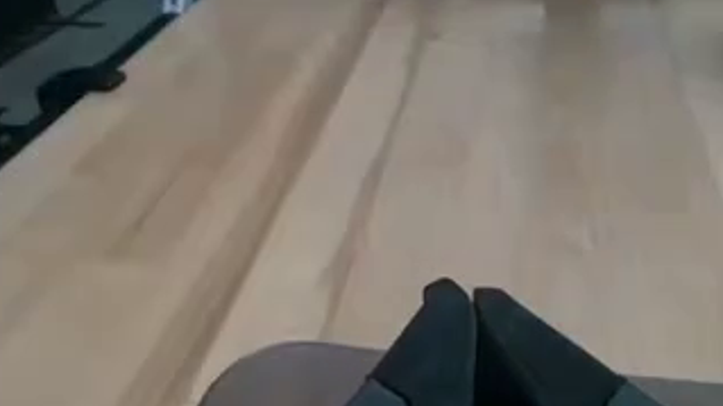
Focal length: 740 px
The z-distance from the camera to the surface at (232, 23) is 25.4 inches.
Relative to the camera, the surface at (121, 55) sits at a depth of 23.4 inches.
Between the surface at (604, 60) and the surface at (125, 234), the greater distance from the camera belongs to the surface at (604, 60).
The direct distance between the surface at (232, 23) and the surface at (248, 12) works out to 1.3 inches.
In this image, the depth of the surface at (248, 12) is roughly 26.5 inches.
